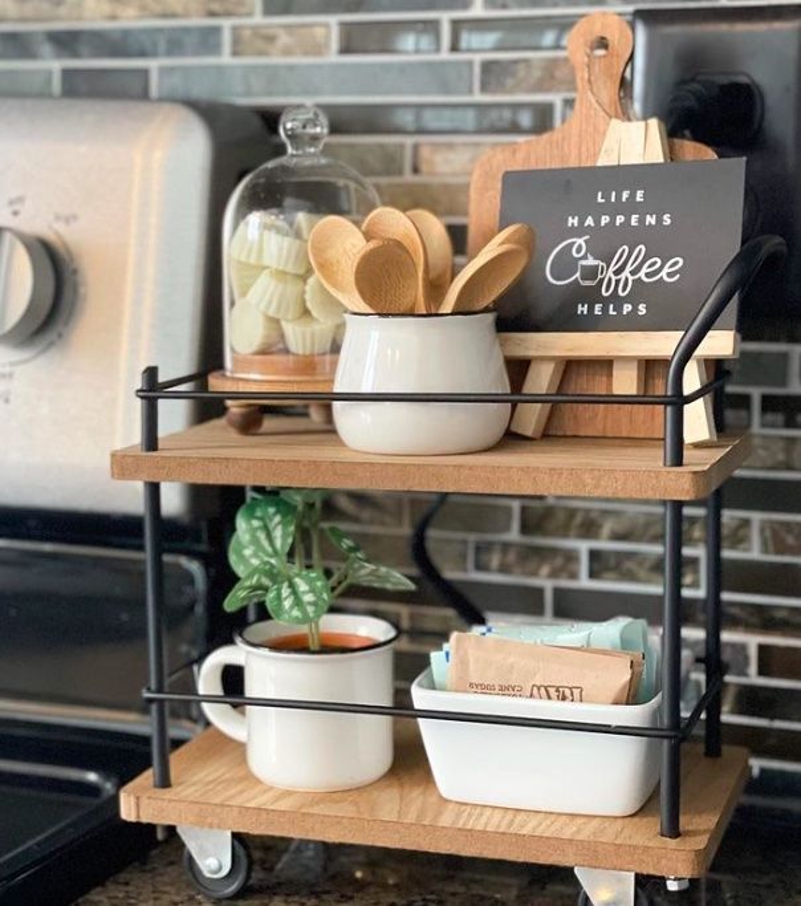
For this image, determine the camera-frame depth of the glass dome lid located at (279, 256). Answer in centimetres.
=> 103.6 cm
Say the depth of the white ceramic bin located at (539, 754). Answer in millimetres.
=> 971 mm
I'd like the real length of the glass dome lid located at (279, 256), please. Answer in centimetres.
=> 12.8 cm
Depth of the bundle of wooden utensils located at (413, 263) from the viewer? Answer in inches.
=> 38.5 in
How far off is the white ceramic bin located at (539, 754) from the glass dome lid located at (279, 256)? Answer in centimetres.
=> 25.4 cm
